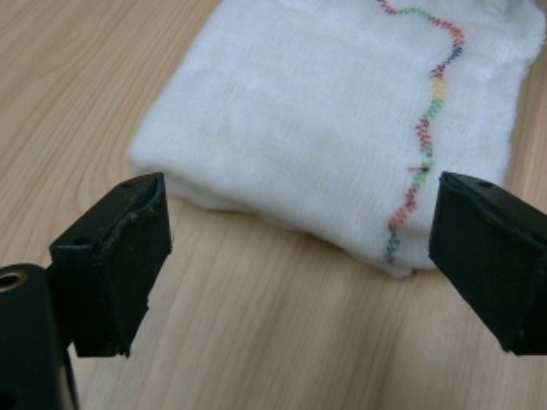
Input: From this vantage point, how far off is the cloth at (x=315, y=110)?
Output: The cloth at (x=315, y=110) sits about 146mm away.
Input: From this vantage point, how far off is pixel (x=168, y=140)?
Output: Pixel (x=168, y=140) sits about 152mm away.
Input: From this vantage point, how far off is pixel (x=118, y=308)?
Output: Pixel (x=118, y=308) sits about 73mm away.
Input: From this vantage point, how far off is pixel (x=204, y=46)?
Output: Pixel (x=204, y=46) sits about 163mm away.
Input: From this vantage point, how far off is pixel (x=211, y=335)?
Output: Pixel (x=211, y=335) sits about 137mm away.
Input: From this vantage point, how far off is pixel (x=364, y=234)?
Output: Pixel (x=364, y=234) sits about 133mm away.
